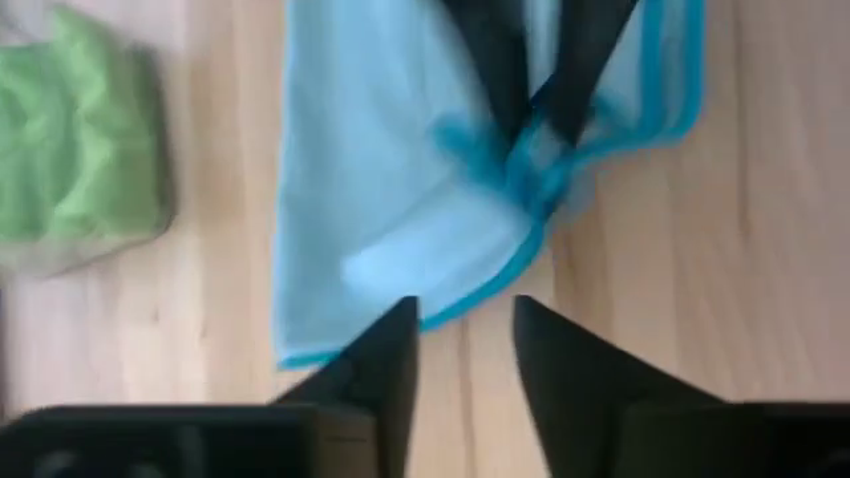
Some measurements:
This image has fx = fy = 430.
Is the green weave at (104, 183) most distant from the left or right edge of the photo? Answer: right
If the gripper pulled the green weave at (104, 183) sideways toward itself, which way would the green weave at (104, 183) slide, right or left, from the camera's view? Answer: right
